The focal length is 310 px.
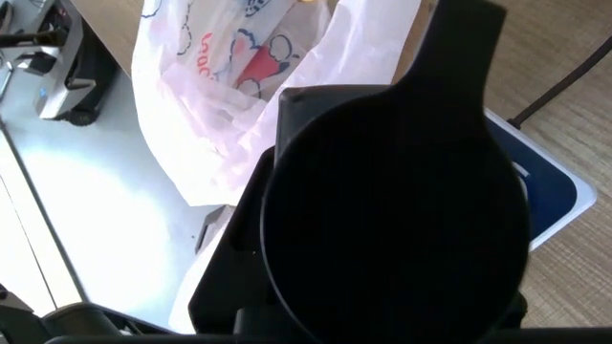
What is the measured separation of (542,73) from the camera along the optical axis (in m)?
0.191

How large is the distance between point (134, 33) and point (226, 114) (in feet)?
0.575

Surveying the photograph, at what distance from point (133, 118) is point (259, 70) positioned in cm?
167.5

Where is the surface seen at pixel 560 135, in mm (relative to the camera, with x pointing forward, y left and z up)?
(184, -150, 20)

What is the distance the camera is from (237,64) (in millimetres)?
297

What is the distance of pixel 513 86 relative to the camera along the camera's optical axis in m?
0.200

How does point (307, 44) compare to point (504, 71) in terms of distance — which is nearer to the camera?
point (504, 71)

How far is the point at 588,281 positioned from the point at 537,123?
0.307ft

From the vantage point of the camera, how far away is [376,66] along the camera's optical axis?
19.0cm

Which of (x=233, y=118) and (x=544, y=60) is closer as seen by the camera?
(x=544, y=60)

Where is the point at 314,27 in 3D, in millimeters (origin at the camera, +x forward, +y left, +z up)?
(282, -6, 129)

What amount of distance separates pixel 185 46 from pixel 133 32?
0.126 m

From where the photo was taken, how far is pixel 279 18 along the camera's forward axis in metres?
0.295

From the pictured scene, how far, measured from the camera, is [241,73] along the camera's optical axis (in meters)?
0.296

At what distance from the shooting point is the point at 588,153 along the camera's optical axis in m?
0.177

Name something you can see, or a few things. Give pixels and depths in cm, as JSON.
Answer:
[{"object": "shopping bag", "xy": [215, 105], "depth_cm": 28.0}, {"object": "scanner", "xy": [553, 186], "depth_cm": 13.5}]

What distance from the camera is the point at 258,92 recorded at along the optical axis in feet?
0.947
